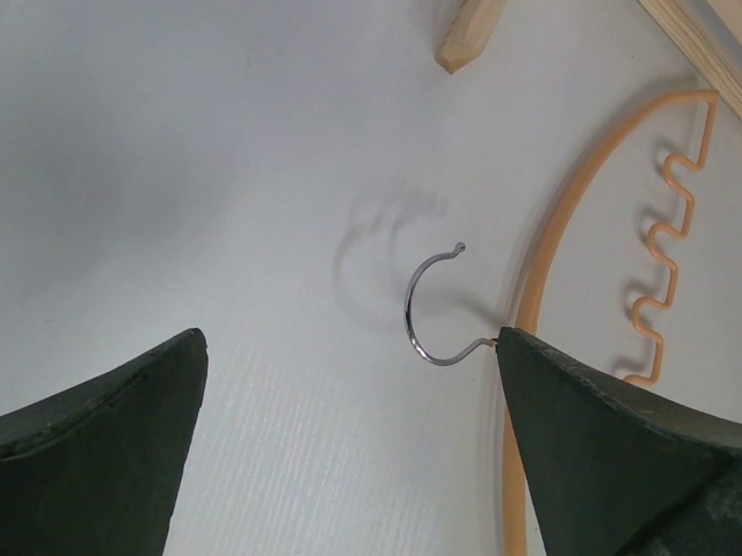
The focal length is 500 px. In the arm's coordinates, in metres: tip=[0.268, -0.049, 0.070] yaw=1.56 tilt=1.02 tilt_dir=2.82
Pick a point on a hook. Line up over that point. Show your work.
Hook: at (438, 257)
Going straight down, the gripper lands at: (284, 332)
Offset right in the picture ≈ 0.078 m
Offset up in the picture ≈ 0.035 m
Picture right, in the arm's axes = (cos(yaw), sin(yaw)) = (cos(1.56), sin(1.56)) = (0.011, 1.000)
Picture up, in the arm's axes = (-sin(yaw), cos(yaw)) = (-1.000, 0.011)
Move = offset right × picture right + offset up × picture up = 0.078 × (0.011, 1.000) + 0.035 × (-1.000, 0.011) = (-0.034, 0.078) m
Goal = tip + move = (0.268, -0.049) + (-0.034, 0.078) = (0.234, 0.029) m
Distance to move = √((-0.034)² + 0.078²) = 0.085 m
Lined up before moving (within 0.02 m)? 0.085 ≥ 0.02, so no
